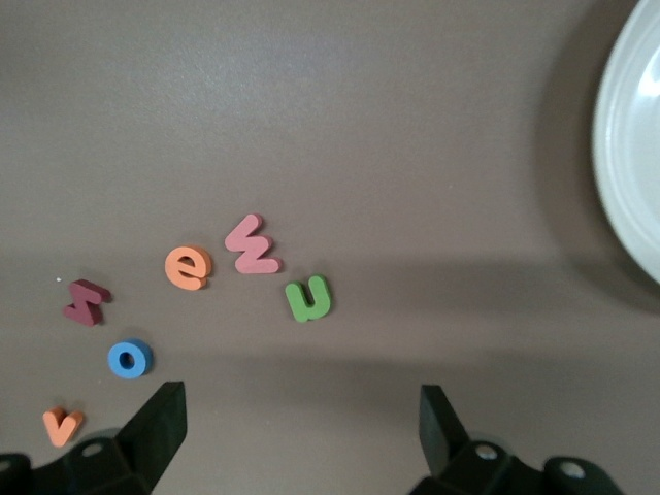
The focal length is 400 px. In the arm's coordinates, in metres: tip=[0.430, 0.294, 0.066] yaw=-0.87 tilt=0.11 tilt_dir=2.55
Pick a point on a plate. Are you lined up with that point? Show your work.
Plate: at (626, 121)
Spot straight below the gripper: (326, 328)
Offset right in the picture ≈ 0.152 m
Offset up in the picture ≈ 0.115 m
Picture right, in the arm's axes = (cos(yaw), sin(yaw)) = (cos(-0.87), sin(-0.87)) = (0.645, -0.764)
Picture up, in the arm's axes = (-sin(yaw), cos(yaw)) = (0.764, 0.645)
Move = offset right × picture right + offset up × picture up = 0.152 × (0.645, -0.764) + 0.115 × (0.764, 0.645) = (0.186, -0.042) m
Goal = tip + move = (0.430, 0.294) + (0.186, -0.042) = (0.616, 0.252) m
Length of the move = √(0.186² + (-0.042)²) = 0.191 m
Lined up (within 0.02 m)? 0.191 ≥ 0.02, so no
